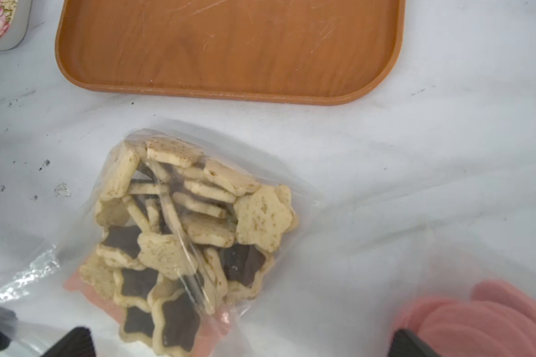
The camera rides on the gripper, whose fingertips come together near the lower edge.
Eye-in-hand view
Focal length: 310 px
side-to-side offset of the brown tray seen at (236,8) from fingertips
Answer: 0.5cm left
What forward distance along the gripper's pointing direction separates the fingertips from the brown tray?
A. 9.6cm
B. 16.0cm
Answer: B
